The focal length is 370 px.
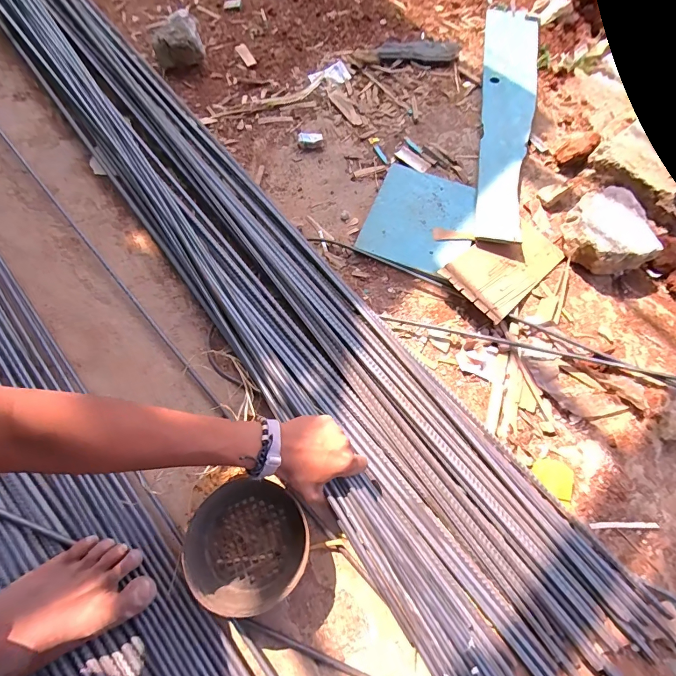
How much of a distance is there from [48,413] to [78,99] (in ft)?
2.300

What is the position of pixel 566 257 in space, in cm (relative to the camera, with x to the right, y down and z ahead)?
(41.6, -14.7, 67.3)

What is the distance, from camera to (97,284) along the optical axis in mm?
613

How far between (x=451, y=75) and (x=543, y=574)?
100.9cm

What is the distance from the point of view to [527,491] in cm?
50.4

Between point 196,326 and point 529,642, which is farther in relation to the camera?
point 196,326

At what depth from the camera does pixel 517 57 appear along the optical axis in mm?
875

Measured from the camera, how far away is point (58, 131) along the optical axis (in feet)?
2.451

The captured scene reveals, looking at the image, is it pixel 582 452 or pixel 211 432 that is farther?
pixel 582 452

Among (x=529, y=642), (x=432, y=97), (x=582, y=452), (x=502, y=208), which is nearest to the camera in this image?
(x=529, y=642)

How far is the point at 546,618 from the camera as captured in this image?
456mm

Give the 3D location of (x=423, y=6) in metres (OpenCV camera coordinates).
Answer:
(0.225, -0.870, 0.978)

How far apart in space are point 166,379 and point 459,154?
2.351 feet

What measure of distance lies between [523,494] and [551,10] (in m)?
1.178

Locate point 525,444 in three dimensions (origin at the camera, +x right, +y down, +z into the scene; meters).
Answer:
(0.283, 0.160, 0.556)

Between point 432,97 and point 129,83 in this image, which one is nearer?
point 129,83

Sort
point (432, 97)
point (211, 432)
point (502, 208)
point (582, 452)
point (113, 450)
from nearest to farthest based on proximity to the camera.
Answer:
point (113, 450), point (211, 432), point (582, 452), point (502, 208), point (432, 97)

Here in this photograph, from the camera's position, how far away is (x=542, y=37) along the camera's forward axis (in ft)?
3.083

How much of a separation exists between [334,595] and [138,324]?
19.17 inches

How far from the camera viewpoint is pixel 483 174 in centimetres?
73.2

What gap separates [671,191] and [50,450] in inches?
37.94

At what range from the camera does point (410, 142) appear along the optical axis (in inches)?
30.94

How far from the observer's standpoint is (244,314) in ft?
1.828
